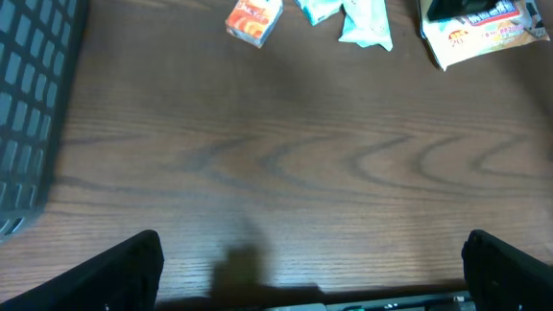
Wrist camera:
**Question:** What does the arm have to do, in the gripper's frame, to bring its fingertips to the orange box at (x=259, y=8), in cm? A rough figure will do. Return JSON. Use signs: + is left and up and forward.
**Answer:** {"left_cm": 7, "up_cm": 5, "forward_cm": 39}

